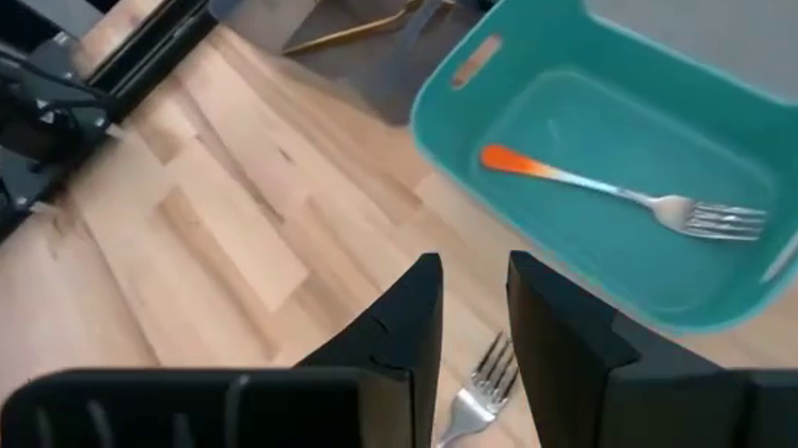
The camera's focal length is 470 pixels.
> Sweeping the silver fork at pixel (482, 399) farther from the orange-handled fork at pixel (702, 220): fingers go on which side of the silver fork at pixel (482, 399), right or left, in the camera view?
right
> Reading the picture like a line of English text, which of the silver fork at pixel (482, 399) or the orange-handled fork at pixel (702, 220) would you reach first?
the silver fork
